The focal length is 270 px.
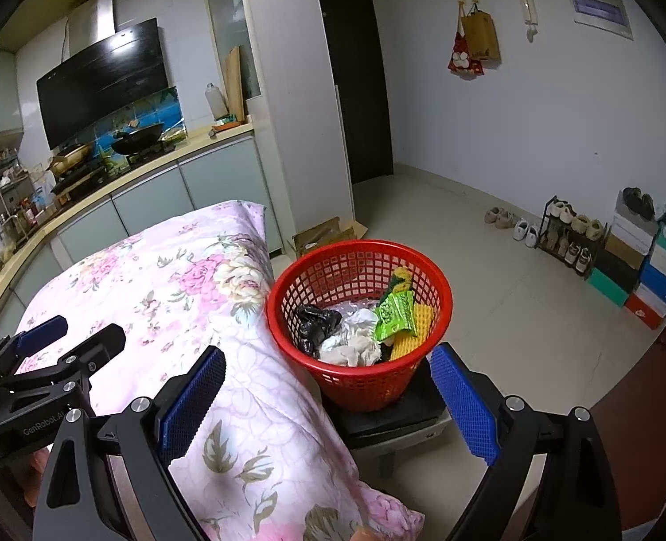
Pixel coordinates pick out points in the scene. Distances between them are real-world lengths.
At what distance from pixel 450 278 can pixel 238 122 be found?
1284mm

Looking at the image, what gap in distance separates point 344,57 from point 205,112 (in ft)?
3.794

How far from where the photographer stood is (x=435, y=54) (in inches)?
55.40

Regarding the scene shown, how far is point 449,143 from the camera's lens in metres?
1.803

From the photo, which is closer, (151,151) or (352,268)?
(352,268)

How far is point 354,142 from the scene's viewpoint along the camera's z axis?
2.117 metres

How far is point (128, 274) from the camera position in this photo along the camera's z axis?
0.383m

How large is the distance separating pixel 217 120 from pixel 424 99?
153.0cm

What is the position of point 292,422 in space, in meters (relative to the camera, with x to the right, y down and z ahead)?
(-0.030, 0.115, 0.181)

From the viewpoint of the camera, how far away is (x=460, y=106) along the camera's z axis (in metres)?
1.529

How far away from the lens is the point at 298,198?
1.155m

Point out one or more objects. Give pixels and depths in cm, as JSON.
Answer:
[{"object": "red basket", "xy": [357, 267], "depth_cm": 39.0}]

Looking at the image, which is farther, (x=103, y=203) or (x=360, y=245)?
(x=103, y=203)

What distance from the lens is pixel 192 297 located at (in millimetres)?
305

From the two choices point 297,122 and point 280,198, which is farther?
point 280,198

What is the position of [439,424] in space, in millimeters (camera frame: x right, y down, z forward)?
(195, 280, 413)

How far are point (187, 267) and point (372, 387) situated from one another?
300 millimetres

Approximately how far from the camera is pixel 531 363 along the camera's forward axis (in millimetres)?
806
